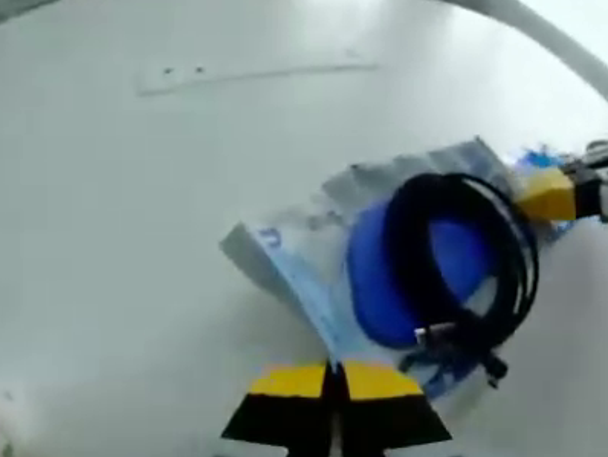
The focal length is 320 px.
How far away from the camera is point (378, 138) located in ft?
0.89

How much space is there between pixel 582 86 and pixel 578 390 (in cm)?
144.1

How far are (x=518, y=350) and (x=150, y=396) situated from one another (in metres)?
0.22

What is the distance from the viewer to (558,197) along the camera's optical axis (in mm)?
163

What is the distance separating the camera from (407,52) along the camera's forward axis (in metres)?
0.43

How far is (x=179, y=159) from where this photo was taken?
0.706ft

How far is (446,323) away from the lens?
0.14 metres

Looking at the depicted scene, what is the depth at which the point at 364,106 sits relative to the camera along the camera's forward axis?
0.30 meters

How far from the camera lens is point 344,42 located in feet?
1.33

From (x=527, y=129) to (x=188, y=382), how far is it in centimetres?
50.2

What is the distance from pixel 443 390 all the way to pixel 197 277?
14.1 centimetres

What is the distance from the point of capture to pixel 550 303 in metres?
0.20

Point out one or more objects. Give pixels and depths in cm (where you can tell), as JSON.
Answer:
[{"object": "long white strip", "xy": [252, 71], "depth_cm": 30.6}, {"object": "pouch", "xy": [335, 265], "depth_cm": 14.8}, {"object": "black coiled cable", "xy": [463, 265]}]

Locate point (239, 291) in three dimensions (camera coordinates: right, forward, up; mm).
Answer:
(-35, 167, -33)

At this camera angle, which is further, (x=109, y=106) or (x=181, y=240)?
(x=109, y=106)

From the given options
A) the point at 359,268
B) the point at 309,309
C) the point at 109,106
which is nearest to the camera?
the point at 309,309

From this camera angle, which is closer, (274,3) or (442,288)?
(442,288)

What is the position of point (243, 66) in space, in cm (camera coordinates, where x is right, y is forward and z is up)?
(-6.7, 30.9, 17.0)
